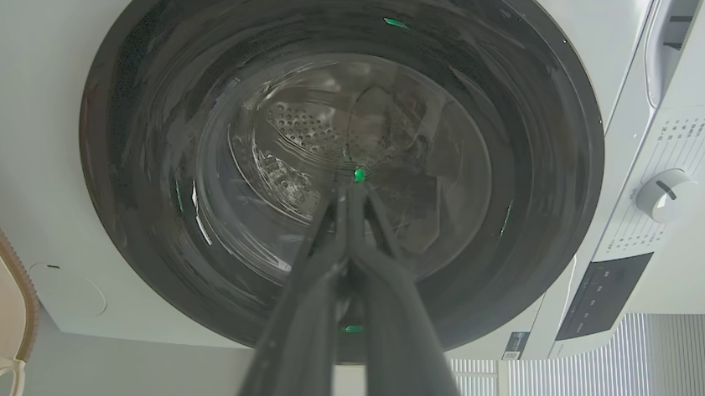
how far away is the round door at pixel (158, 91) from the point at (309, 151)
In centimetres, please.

16.6 centimetres or so.

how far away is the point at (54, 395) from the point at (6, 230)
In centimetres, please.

31.1 centimetres or so.

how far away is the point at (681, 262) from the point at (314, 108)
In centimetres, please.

57.3 centimetres or so.

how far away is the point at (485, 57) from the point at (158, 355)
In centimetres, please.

97.7 centimetres or so.

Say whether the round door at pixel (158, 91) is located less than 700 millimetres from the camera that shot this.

yes

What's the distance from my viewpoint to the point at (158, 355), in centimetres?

That's 97.0 centimetres.

